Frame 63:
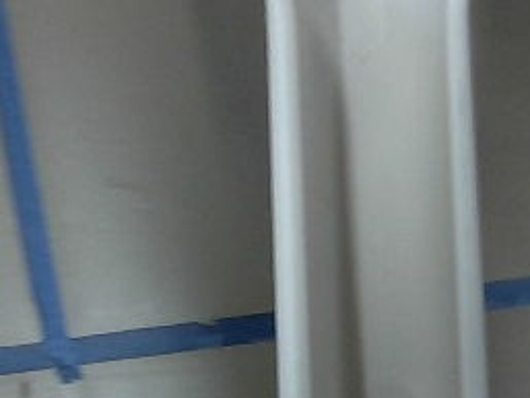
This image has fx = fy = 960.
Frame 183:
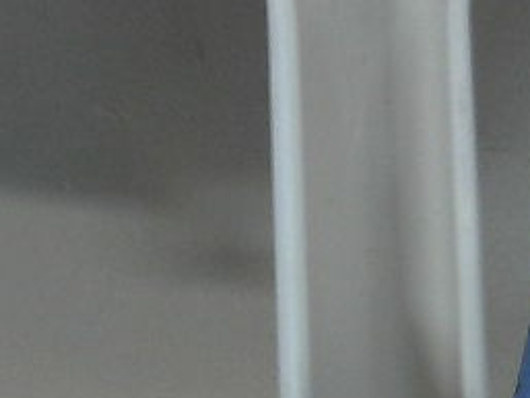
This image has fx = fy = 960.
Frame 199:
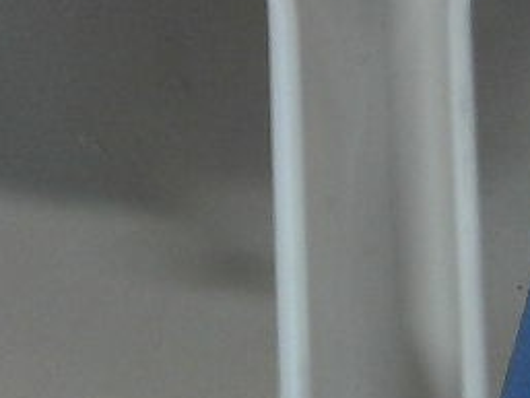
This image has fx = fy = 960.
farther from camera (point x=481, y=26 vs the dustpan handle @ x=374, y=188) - Point x=481, y=26.
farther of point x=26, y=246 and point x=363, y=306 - Point x=26, y=246.
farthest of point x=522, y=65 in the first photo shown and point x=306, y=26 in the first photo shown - Point x=522, y=65 in the first photo shown.
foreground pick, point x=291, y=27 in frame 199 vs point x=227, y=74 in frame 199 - Point x=291, y=27 in frame 199.
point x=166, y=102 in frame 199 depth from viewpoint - 23.7 cm.
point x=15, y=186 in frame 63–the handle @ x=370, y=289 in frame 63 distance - 20.9 cm.
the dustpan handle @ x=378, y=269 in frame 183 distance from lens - 15.0 cm.
